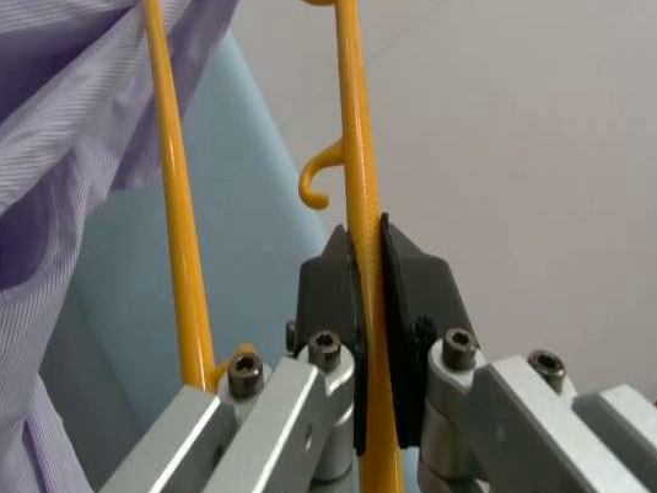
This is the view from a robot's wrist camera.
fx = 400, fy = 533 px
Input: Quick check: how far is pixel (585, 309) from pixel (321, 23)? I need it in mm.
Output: 644
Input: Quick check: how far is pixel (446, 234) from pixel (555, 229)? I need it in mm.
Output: 217
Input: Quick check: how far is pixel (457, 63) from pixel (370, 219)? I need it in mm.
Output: 730
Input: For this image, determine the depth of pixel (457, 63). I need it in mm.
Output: 778
